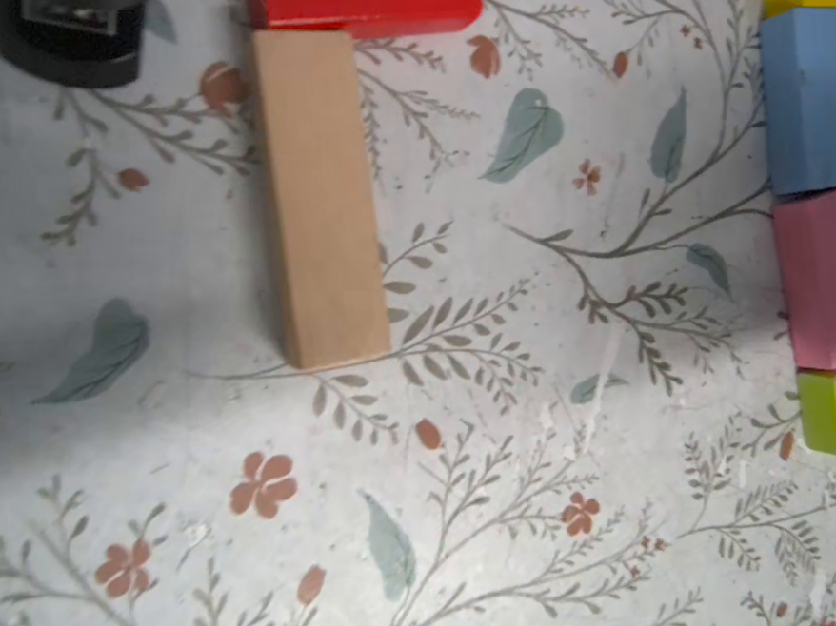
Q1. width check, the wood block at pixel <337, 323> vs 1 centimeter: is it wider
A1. yep

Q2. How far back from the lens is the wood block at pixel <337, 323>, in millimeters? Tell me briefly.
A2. The wood block at pixel <337, 323> is at a depth of 156 millimeters.

